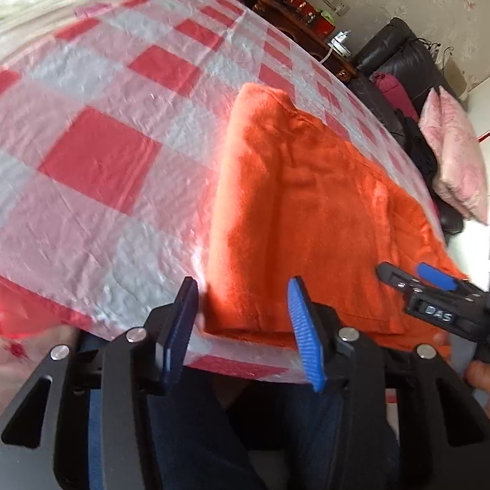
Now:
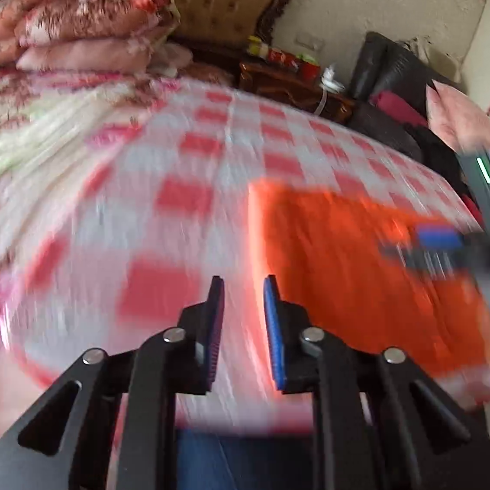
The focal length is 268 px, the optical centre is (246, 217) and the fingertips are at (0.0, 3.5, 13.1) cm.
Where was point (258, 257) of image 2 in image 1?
[233, 155]
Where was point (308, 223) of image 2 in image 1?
[295, 144]
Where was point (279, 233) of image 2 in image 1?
[263, 141]
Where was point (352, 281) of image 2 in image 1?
[326, 220]
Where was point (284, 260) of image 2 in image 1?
[261, 170]
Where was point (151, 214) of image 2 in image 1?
[123, 68]
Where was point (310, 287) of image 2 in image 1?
[282, 210]
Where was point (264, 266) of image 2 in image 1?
[237, 167]
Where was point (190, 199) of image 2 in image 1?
[172, 69]
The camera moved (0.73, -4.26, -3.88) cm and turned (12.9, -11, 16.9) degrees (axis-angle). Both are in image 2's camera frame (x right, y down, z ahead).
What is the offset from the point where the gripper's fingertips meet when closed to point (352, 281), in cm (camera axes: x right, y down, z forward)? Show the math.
Same point in image 1: (326, 220)
Lens distortion: too large to triangulate
Depth ≈ 24.1 cm
Right of the camera ≈ 10.3 cm
Down from the camera ≈ 6.2 cm
From the fingertips = (right, down, depth) - fingertips = (10.3, 6.2, 24.1) - (0.0, 3.5, 13.1) = (10.3, 2.7, 11.0) cm
Between the fingers? no
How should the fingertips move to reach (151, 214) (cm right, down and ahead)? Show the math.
Same point in image 1: (123, 68)
Lens distortion: too large to triangulate
Depth ≈ 24.0 cm
Right of the camera ≈ -8.9 cm
Down from the camera ≈ -0.3 cm
From the fingertips = (right, down, depth) - fingertips = (-8.9, -0.3, 24.0) - (0.0, 3.5, 13.1) = (-8.9, -3.8, 10.9) cm
Between the fingers? no
